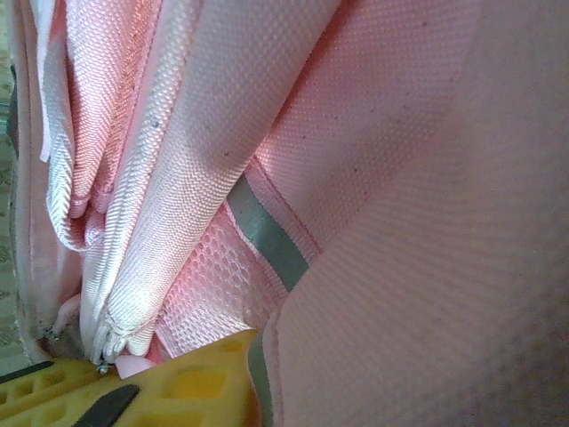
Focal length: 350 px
Point (320, 335) — depth (inches)? Digits only.

2.5

What is the depth value of point (199, 225) (inches)? Digits only.

4.3

What's the distance to point (261, 213) from the camera position (inches)? Digits only.

4.1

